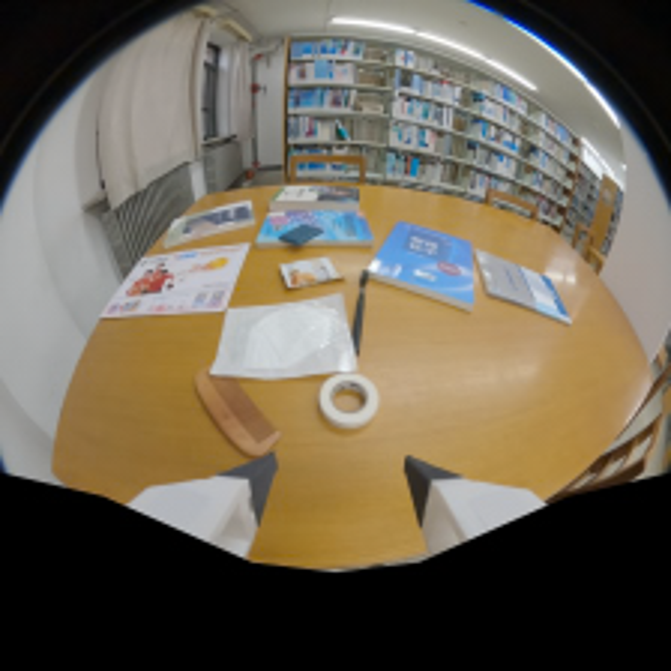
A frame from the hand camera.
**Looking at this photo, would you say the dark pen at (360, 310) is nearer to the camera than the wooden comb at (235, 411)?
A) No
B) Yes**
A)

**Looking at this photo, would you say the round wooden table at (495, 390) is nearer to the camera than the point at (480, 229)?
A) Yes
B) No**
A)

**Looking at this photo, would you say the point at (444, 429) is nearer to the camera than the point at (217, 139)?
A) No
B) Yes**
B)

**Looking at this photo, would you say the point at (426, 175) is nearer to the camera than the point at (477, 336)?
A) Yes
B) No**
B)

**Looking at this photo, would you say the point at (151, 310) is nearer to the camera than the point at (519, 399)?
A) No
B) Yes**
A)

